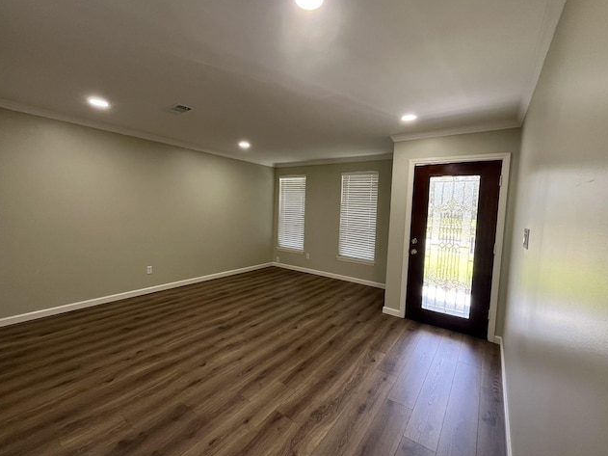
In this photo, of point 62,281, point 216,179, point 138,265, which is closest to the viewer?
point 62,281

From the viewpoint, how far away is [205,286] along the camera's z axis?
189 inches

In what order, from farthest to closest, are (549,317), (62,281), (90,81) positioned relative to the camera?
1. (62,281)
2. (90,81)
3. (549,317)

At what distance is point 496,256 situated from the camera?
3026 mm

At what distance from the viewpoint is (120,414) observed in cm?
186

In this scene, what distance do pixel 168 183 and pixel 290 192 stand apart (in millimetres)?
2716

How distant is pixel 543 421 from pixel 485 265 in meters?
2.44

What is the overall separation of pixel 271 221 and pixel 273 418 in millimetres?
5001

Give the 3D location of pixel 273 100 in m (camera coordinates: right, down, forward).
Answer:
(-0.30, -1.25, 2.57)

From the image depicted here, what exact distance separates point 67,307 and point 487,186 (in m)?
5.54

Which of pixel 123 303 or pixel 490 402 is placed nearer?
pixel 490 402

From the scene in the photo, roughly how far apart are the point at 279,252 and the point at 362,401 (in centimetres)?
471

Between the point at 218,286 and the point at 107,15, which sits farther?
the point at 218,286

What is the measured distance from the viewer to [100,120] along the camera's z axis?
3.52m

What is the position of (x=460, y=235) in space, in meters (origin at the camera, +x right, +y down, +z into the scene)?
(1.93, 0.09, 3.24)

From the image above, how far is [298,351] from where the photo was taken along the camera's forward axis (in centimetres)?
273

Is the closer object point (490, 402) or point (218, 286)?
point (490, 402)

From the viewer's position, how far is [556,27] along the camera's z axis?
1375 mm

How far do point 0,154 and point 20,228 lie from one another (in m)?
0.85

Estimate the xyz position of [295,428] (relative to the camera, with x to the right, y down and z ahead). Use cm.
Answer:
(-6, 136, 178)

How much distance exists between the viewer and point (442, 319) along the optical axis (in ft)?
11.1

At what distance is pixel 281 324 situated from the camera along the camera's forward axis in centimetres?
335

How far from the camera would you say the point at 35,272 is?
324 centimetres
